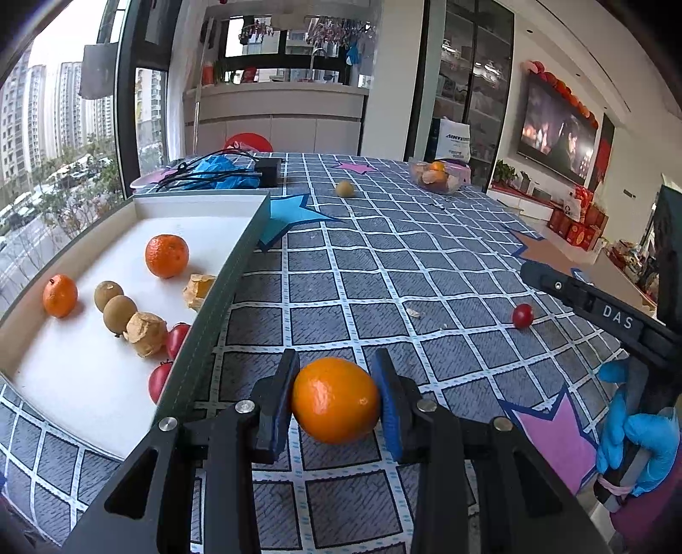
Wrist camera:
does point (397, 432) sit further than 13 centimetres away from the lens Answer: No.
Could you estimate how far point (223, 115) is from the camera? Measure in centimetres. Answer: About 121.4 centimetres.
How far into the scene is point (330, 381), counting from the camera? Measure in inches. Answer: About 3.5 inches.
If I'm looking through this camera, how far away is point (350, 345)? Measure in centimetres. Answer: About 16.2 centimetres.
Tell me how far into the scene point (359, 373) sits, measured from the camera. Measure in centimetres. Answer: About 9.5 centimetres.
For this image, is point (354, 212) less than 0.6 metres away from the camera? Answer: Yes.
